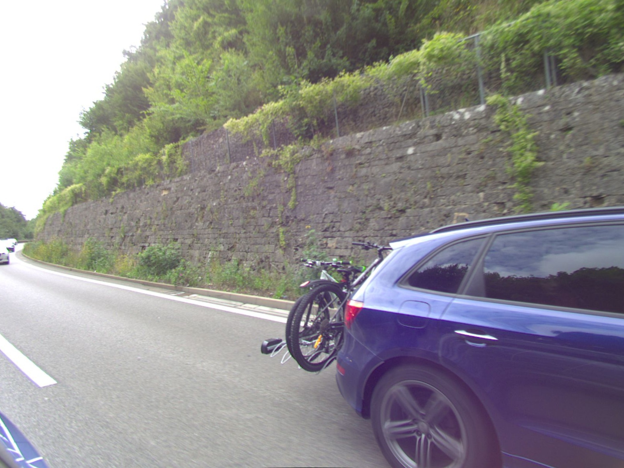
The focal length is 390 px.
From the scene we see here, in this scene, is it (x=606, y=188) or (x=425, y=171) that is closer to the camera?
(x=606, y=188)

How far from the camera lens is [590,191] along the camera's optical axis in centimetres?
582

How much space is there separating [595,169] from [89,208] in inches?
994

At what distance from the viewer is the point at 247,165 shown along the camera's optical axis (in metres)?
12.1

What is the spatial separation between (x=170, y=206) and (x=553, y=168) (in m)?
13.0

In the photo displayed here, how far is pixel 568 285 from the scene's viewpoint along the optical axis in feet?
6.21

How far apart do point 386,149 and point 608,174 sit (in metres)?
4.02

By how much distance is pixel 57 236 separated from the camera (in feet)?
97.4

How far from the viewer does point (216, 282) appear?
1138 centimetres

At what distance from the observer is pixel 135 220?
57.2 feet

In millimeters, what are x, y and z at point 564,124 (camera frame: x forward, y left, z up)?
(6252, -4061, 1714)

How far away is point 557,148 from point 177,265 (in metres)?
11.4

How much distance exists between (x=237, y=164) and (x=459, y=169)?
7.94 metres

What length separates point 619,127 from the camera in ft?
19.0

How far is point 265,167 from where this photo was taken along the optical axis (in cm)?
1147

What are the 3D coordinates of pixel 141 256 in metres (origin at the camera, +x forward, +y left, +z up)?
(14.05, 6.17, -0.80)

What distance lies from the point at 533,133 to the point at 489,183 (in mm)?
1012

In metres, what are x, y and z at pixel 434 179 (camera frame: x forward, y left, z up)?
(7.65, -2.41, 1.05)

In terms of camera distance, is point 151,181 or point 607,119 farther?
point 151,181

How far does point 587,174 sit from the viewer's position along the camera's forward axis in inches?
233

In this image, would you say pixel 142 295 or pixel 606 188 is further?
pixel 142 295

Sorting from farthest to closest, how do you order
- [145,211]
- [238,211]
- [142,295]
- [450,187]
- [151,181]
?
1. [151,181]
2. [145,211]
3. [238,211]
4. [142,295]
5. [450,187]

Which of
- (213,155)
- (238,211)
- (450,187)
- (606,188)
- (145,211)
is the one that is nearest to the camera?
(606,188)
